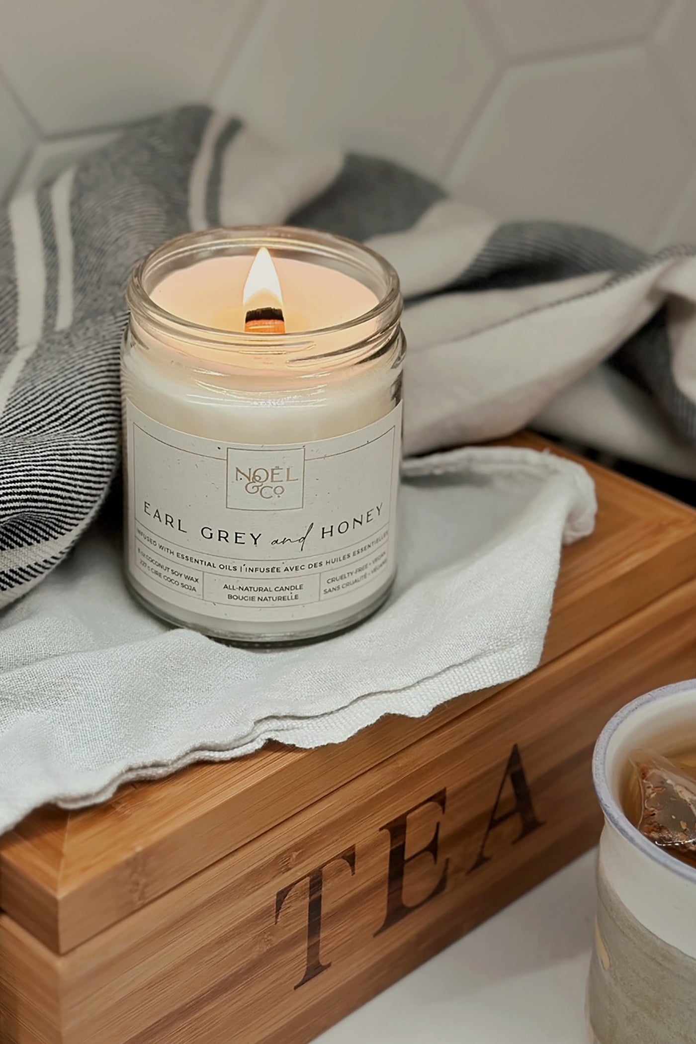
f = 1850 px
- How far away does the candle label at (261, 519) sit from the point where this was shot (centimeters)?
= 47
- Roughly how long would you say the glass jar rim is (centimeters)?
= 7
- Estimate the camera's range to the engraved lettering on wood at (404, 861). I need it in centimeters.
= 50
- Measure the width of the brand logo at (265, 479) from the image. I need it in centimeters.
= 2
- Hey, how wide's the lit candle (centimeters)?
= 7
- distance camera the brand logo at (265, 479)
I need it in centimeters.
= 46
